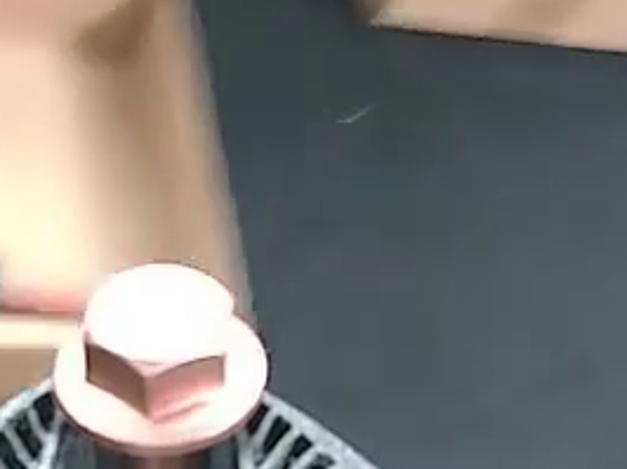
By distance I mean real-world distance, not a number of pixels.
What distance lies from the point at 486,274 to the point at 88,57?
6.22 inches

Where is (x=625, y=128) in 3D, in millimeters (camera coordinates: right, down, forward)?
(141, -48, 497)

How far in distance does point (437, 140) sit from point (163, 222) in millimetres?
136

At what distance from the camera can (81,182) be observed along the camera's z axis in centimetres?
31.8

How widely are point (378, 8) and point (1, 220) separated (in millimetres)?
210

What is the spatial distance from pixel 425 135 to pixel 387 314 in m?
0.10

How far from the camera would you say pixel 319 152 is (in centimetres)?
38.0

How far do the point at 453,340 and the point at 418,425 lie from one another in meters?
0.04

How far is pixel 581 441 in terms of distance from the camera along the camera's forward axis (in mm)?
361

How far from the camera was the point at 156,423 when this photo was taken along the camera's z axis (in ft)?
0.35

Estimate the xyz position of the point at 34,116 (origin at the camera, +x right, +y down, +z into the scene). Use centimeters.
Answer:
(-8.6, -3.6, 32.3)

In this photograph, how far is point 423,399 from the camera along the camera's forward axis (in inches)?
13.20

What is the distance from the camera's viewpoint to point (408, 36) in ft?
1.50

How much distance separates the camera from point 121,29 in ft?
1.15

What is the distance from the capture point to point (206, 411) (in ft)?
0.36

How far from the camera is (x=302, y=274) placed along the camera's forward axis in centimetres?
34.0

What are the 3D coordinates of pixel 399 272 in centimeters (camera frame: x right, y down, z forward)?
(2.9, 1.3, 36.3)
